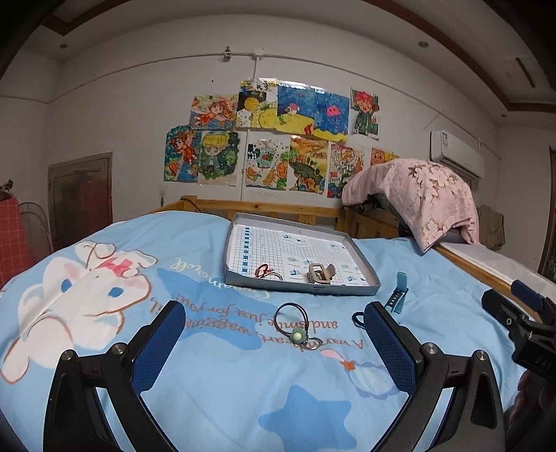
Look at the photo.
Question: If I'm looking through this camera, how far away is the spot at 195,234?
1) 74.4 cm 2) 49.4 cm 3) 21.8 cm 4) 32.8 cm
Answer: 2

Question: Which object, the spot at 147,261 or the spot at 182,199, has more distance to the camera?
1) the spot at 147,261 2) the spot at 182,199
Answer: 2

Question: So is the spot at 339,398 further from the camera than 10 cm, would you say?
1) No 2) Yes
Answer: 2

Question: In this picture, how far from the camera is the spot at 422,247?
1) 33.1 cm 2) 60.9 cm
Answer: 2

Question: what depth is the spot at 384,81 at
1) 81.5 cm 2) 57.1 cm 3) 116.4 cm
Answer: 3

